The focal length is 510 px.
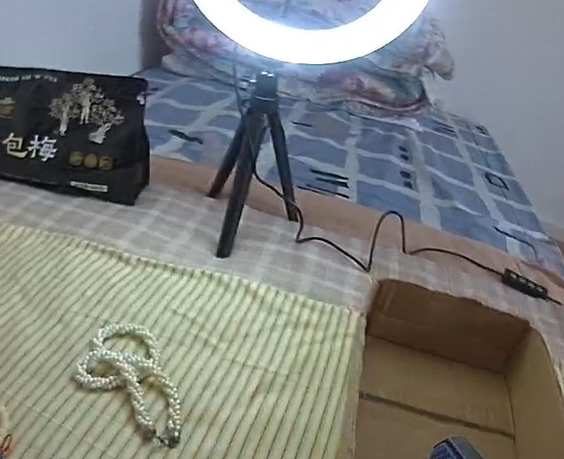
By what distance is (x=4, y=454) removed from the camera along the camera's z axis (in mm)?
267

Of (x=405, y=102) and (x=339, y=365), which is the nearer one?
(x=339, y=365)

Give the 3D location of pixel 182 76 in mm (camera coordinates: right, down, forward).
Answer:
(-248, -400, 1258)

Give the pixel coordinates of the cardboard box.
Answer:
(543,398)

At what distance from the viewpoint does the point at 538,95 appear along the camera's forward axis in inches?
61.79

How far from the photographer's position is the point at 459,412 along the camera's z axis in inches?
15.23

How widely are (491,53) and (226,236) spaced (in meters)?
1.413

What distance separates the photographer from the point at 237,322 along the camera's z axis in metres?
0.440

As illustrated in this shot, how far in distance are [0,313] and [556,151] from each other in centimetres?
179.9

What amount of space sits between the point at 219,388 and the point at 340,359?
4.48 inches

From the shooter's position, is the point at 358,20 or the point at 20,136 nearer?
the point at 358,20

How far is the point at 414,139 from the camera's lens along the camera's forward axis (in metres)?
1.193

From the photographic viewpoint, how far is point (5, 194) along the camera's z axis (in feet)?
1.822

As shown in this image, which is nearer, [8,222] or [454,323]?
[454,323]

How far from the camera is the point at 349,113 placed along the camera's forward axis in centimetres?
125.8

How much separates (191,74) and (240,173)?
0.820 m

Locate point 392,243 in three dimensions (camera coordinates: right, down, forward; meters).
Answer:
(0.143, 0.015, 0.646)

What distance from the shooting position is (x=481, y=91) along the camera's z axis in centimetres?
161.7
